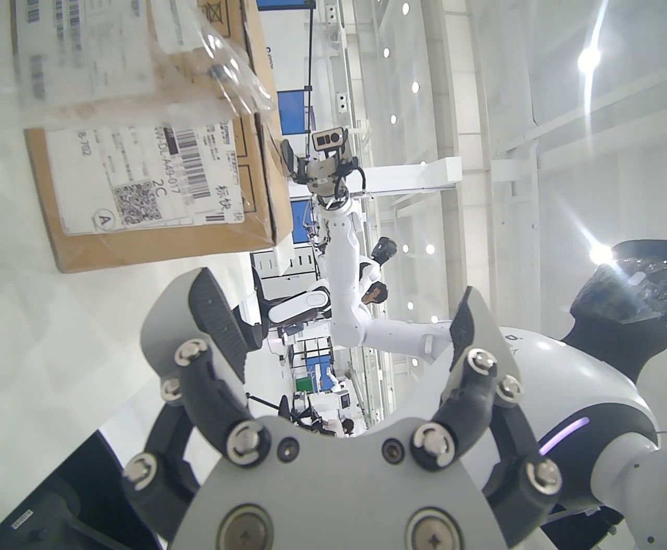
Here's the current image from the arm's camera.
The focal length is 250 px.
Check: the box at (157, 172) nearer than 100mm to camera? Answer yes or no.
no
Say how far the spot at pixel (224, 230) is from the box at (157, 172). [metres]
~0.058m
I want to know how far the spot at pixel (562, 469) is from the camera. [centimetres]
Approximately 26.4cm.
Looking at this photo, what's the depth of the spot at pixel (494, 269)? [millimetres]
The depth is 5482mm.
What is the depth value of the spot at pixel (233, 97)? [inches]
That's 6.3in.
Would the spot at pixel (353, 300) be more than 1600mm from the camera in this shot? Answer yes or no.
no
